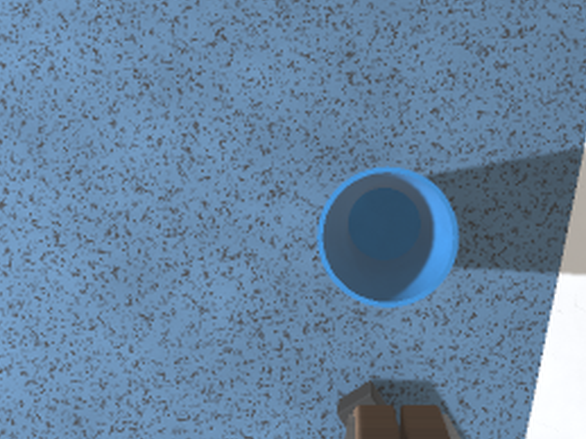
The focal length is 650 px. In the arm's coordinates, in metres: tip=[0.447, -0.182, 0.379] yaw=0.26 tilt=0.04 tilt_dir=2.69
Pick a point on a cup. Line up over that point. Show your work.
Cup: at (388, 236)
Going straight down, the gripper lands at: (376, 238)
Gap right in the picture ≈ 0.008 m
Gap up in the picture ≈ 0.001 m
Picture right, in the arm's axes = (cos(yaw), sin(yaw)) = (cos(0.26), sin(0.26)) = (0.966, 0.257)
Picture up, in the arm's axes = (-sin(yaw), cos(yaw)) = (-0.257, 0.966)
Move = gap right · picture right + gap up · picture up = 0.008 · (0.966, 0.257) + 0.001 · (-0.257, 0.966) = (0.007, 0.003) m
New position = tip + move = (0.447, -0.182) + (0.007, 0.003) = (0.454, -0.179) m
Distance to move = √(0.007² + 0.003²) = 0.008 m
Already lined up (within 0.02 m)? 0.008 < 0.02, so yes
